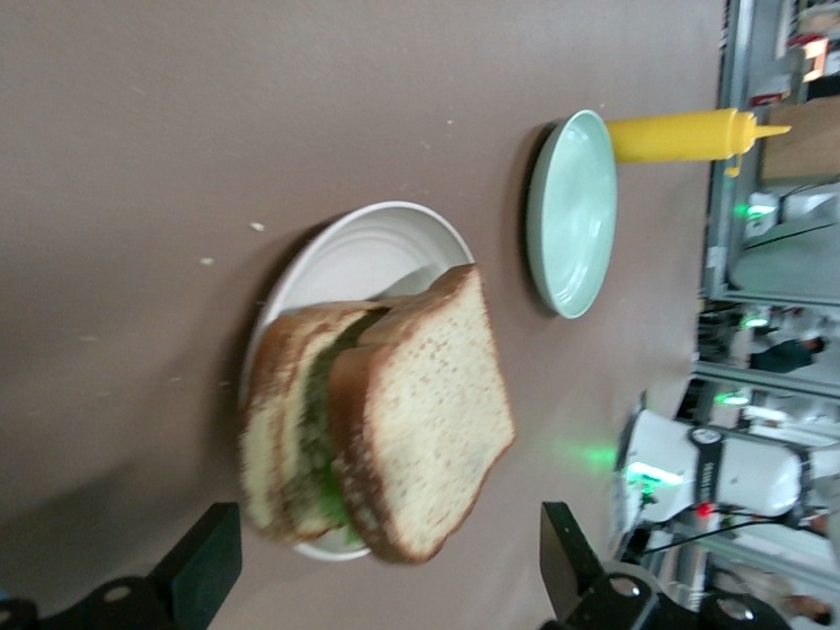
Question: Which side would I find the plate at (x=572, y=197) on relative to my fingers, left or right?
Answer: right

Question: how much do i slide the jaws over and up or down so they're lined up on the slice at (x=421, y=423)
(in mm)
Answer: right 9 millimeters / up 12 millimeters

Question: Tool tip moves 110 millimeters along its heading. Still short of the slice at (x=421, y=423) afterwards? Answer yes or no.
Answer: no

Question: How far does the arm still need to advance before the fingertips are even with the plate at (x=572, y=197) in mm?
Answer: 377 millimeters

